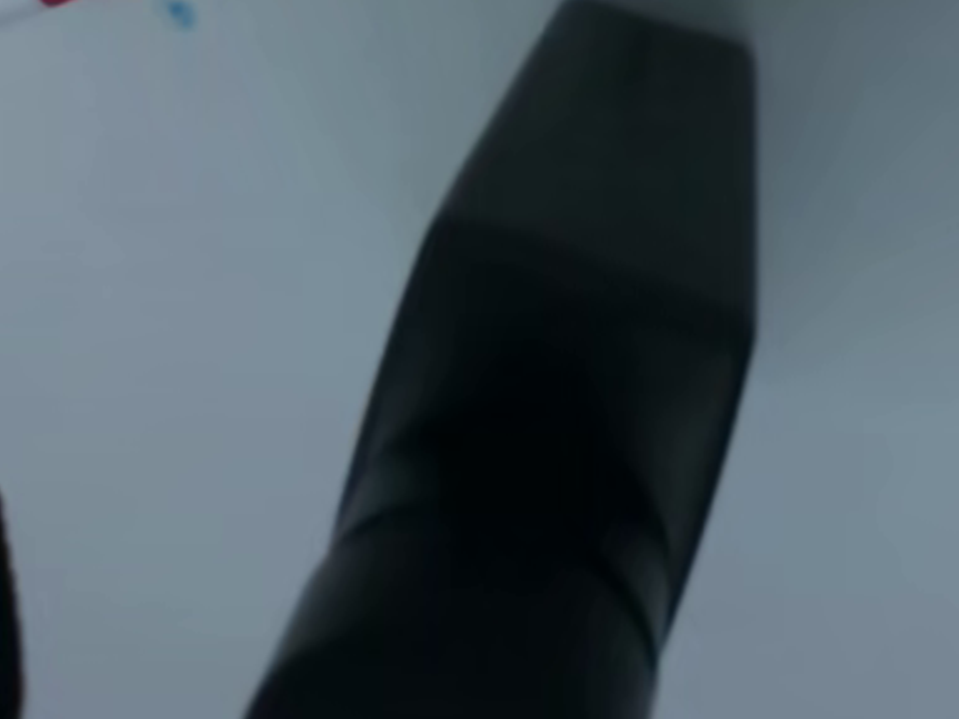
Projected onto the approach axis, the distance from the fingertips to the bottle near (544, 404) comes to 0.8 in.
